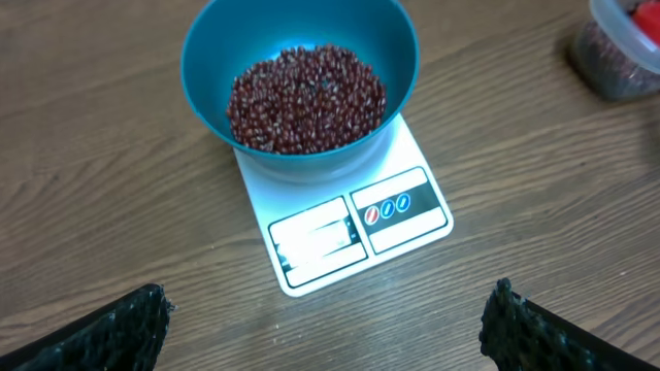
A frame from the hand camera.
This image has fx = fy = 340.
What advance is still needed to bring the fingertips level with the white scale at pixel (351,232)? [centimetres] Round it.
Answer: 16 cm in the pointing direction.
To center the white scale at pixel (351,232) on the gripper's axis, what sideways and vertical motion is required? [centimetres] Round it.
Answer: Go 2 cm right and 8 cm down.
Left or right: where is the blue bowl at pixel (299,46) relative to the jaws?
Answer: Pretty sure it's left.
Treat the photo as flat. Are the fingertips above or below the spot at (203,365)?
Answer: In the photo, the fingertips are above the spot at (203,365).
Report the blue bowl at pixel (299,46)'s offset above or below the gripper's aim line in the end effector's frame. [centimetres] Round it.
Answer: Go 5 cm up.
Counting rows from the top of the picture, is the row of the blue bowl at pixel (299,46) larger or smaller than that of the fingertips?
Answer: The row number is smaller for the blue bowl at pixel (299,46).
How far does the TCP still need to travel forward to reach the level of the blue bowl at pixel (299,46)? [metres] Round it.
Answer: Around 0.26 m to go.
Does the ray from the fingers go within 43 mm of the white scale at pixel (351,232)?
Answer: No.
